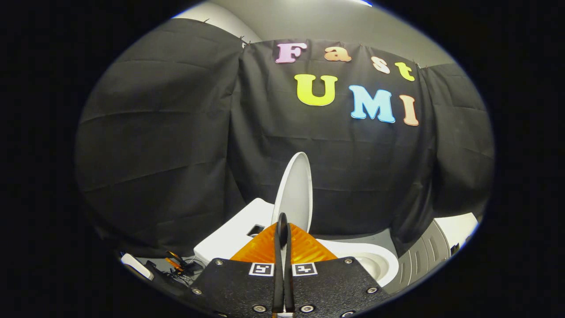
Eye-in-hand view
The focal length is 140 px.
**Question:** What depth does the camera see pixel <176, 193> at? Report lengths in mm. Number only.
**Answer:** 685

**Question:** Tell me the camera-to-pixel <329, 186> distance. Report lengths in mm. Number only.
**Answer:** 1046

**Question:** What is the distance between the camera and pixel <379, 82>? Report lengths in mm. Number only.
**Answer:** 835

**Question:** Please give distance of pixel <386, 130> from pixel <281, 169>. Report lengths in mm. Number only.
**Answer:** 906

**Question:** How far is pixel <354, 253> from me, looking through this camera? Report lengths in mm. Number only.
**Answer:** 397

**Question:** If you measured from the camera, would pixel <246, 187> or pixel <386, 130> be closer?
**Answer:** pixel <386, 130>

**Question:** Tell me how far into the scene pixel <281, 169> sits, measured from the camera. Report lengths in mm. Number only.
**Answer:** 1131

